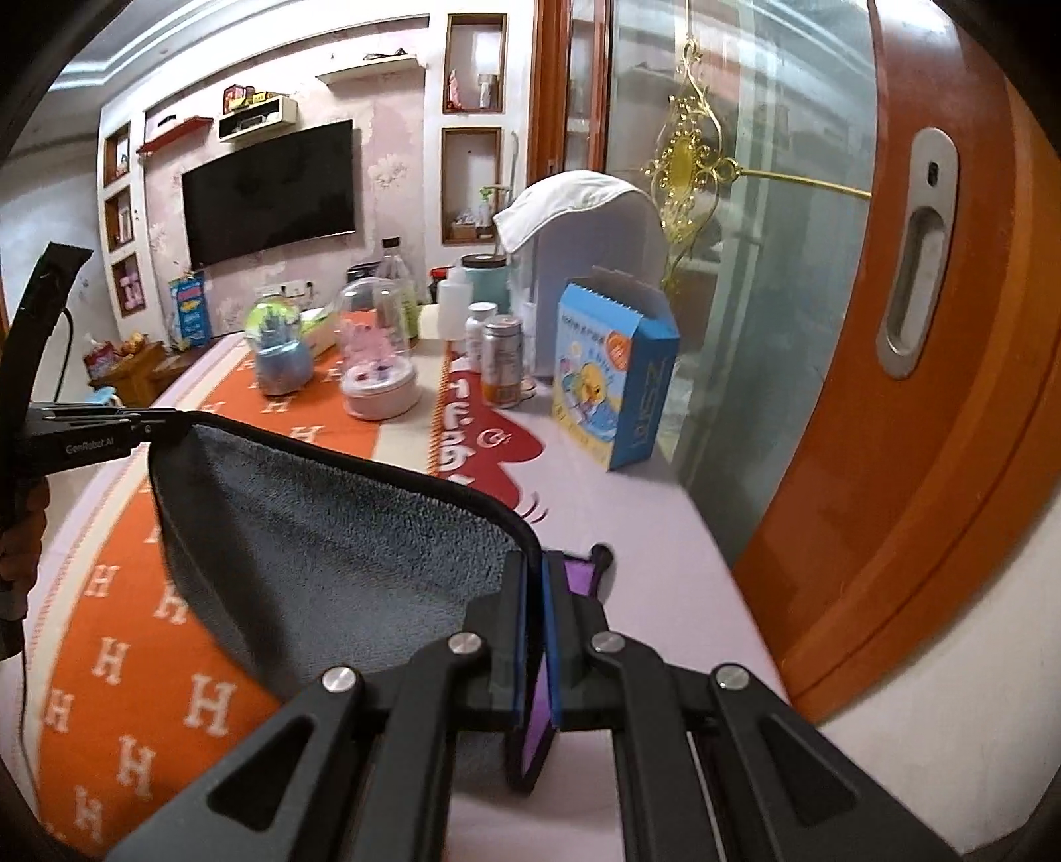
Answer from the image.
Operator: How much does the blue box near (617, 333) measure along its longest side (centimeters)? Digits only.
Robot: 20.7
